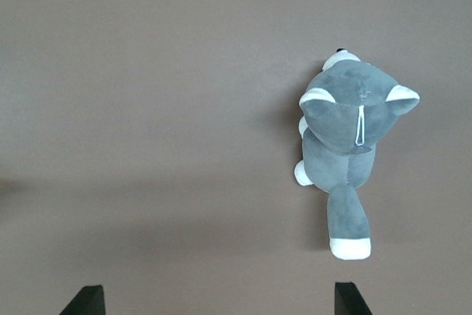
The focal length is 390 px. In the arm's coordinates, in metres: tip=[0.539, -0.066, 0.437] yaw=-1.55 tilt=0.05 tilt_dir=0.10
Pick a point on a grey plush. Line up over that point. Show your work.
Grey plush: pixel (351, 103)
Where the gripper would land: (237, 168)
Offset right in the picture ≈ 0.134 m
Offset up in the picture ≈ 0.091 m
Picture right, in the arm's axes = (cos(yaw), sin(yaw)) = (cos(-1.55), sin(-1.55)) = (0.021, -1.000)
Picture up, in the arm's axes = (-sin(yaw), cos(yaw)) = (1.000, 0.021)
Move = offset right × picture right + offset up × picture up = 0.134 × (0.021, -1.000) + 0.091 × (1.000, 0.021) = (0.094, -0.132) m
Target = tip + move = (0.539, -0.066) + (0.094, -0.132) = (0.633, -0.198) m
Distance to move = √(0.094² + (-0.132)²) = 0.162 m
Lined up before the move (within 0.02 m)? 0.162 ≥ 0.02, so no
